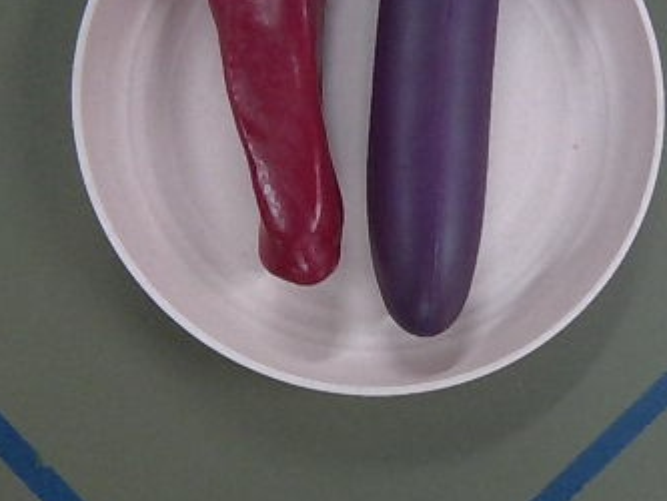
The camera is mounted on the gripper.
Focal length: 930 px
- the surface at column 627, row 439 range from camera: 335 mm
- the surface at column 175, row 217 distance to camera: 325 mm
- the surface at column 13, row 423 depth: 334 mm
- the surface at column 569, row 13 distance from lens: 333 mm
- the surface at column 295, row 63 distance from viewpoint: 301 mm
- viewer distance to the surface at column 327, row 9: 333 mm
